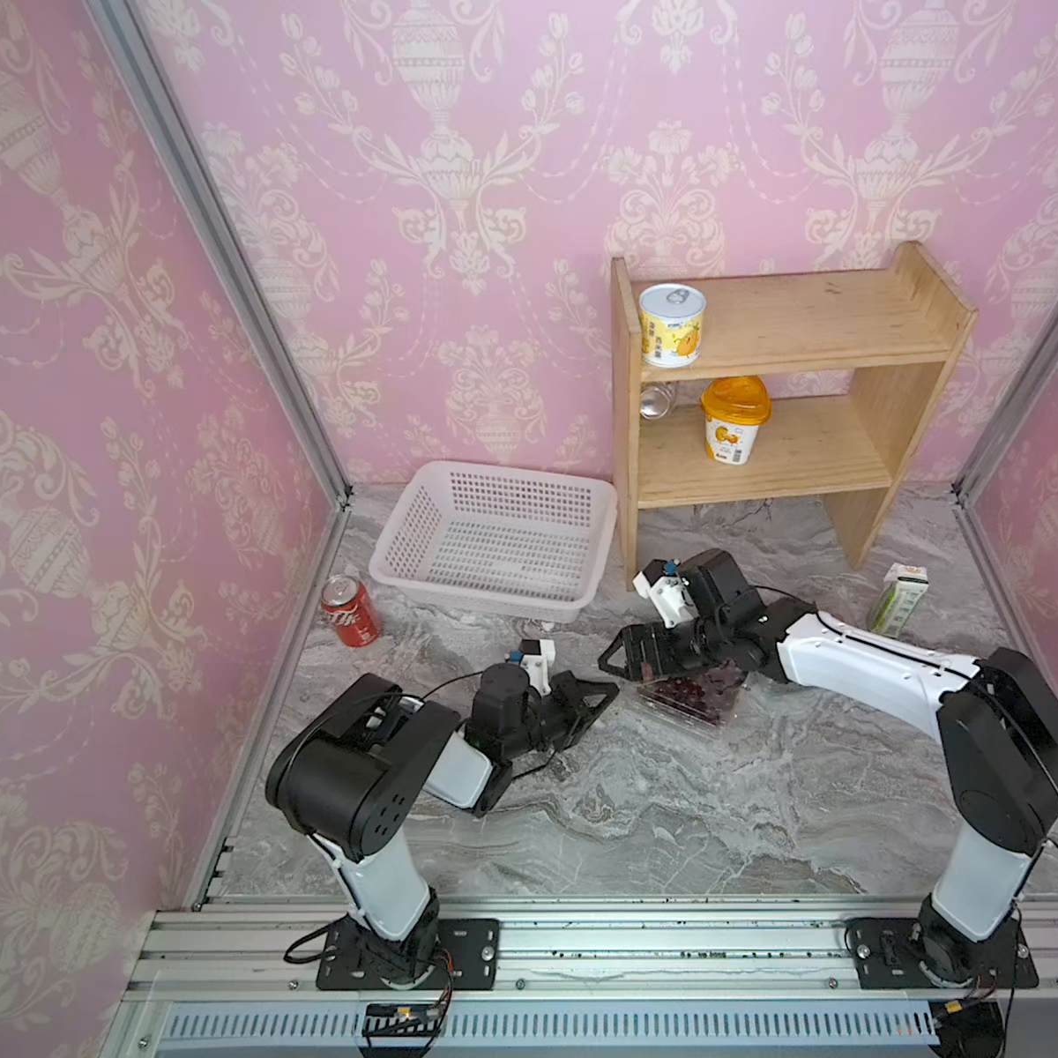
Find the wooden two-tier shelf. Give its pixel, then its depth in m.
(759, 389), 0.910 m
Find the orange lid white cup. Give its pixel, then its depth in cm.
(733, 409), 89.4 cm
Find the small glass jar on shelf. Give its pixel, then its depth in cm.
(656, 398), 96.4 cm
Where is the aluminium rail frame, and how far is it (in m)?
(770, 972), 0.745 m
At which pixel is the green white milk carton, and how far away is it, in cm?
(905, 585), 92.6 cm
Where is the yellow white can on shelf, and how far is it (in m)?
(672, 331), 0.724 m
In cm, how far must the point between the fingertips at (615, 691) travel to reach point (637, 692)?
5.0
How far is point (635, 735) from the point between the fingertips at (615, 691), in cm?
7.4
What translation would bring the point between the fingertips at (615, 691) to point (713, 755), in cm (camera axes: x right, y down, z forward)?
13.6, 8.8, -0.1
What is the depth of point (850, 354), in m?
0.774
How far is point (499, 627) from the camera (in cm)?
104.0
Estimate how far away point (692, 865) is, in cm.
82.0
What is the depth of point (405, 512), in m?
1.070
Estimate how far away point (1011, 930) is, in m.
0.770
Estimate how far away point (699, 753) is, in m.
0.910
